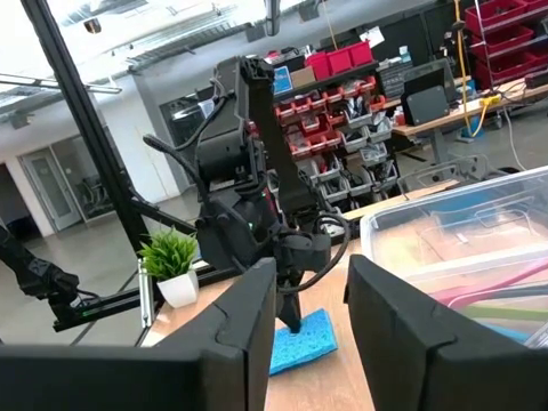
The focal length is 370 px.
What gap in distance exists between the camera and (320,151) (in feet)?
7.879

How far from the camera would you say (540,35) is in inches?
160.69

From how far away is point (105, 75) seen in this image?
503.7 centimetres

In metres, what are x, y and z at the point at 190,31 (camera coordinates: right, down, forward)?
(-1.105, -2.292, 4.833)

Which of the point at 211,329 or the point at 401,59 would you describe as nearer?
the point at 211,329

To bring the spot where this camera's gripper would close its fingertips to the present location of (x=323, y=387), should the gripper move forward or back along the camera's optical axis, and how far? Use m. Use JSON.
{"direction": "forward", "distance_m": 0.314}

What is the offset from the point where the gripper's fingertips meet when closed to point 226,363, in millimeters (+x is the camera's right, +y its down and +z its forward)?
(-16, 1, -62)

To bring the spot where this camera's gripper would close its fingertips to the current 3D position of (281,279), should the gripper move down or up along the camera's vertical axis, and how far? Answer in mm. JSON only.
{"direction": "down", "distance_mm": 73}

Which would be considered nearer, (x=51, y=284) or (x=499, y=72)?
(x=51, y=284)

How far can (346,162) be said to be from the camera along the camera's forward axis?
245.2 cm

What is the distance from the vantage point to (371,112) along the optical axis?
227.0 centimetres

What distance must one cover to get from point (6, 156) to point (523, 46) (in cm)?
653.5

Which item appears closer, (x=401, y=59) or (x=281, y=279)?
(x=281, y=279)

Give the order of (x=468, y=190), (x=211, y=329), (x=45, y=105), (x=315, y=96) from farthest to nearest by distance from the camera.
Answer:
1. (x=45, y=105)
2. (x=315, y=96)
3. (x=468, y=190)
4. (x=211, y=329)

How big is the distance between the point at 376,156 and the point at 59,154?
440.3cm

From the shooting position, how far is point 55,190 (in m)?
5.001

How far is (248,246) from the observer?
384 mm

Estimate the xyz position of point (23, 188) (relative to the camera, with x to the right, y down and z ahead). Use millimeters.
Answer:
(-3373, -222, 4899)

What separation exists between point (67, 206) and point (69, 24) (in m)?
2.335

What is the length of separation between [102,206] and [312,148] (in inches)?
149.45

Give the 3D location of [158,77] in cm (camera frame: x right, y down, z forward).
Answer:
(-165.3, -183.1, 523.6)

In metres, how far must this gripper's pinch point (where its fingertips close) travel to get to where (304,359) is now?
0.394

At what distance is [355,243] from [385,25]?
465.4 cm

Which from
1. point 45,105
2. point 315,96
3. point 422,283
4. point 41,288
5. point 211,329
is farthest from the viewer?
point 45,105

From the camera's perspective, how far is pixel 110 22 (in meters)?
4.283

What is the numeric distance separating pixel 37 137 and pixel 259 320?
5.807 m

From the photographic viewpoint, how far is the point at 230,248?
0.384 meters
